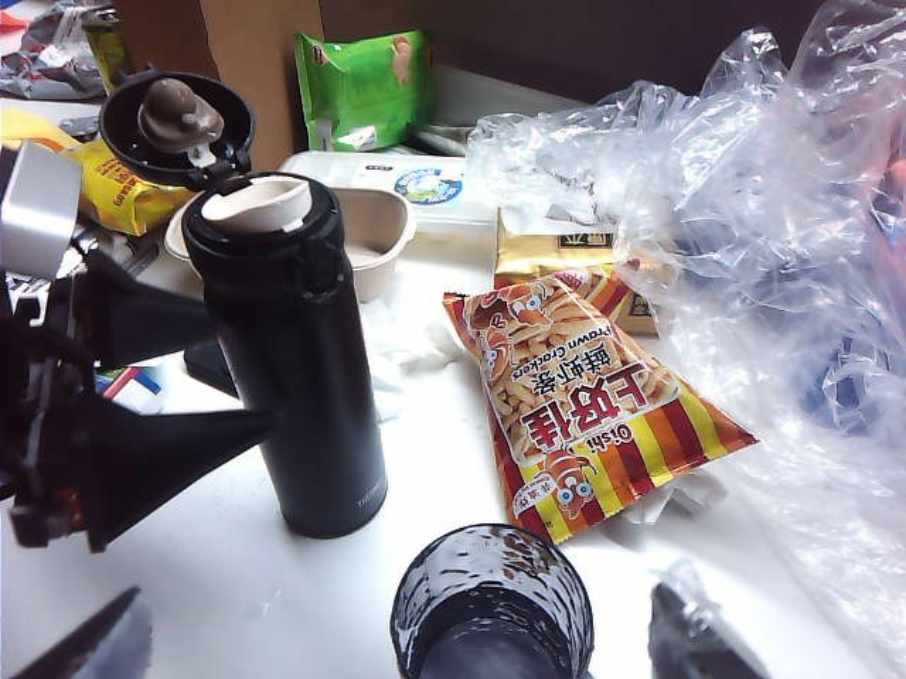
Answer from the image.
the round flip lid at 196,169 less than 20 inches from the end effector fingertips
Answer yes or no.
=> Yes
